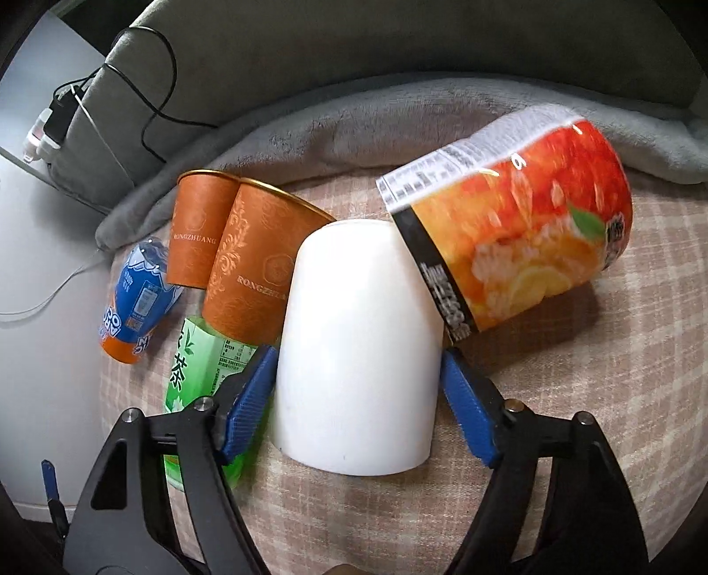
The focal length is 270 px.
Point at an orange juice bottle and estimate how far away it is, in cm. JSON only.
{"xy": [522, 239], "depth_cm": 8.0}
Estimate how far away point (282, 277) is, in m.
0.139
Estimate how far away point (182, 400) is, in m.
0.126
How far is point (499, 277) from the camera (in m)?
0.087
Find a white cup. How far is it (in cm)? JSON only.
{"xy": [354, 354], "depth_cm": 8.9}
